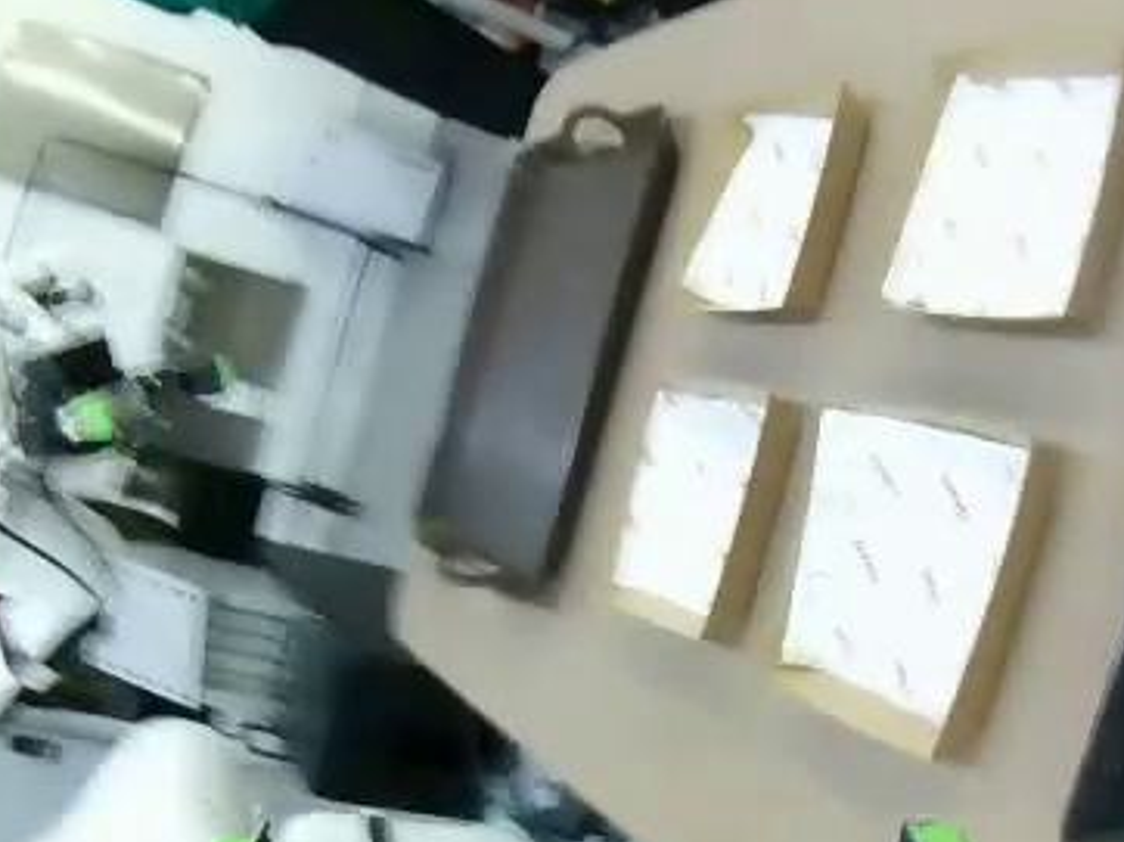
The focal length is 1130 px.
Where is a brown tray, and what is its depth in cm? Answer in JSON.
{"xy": [582, 212], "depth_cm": 92.3}
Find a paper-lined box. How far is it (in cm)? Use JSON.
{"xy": [706, 492], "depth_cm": 67.5}
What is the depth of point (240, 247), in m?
3.983
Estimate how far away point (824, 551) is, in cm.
55.1
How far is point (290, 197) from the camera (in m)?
3.987
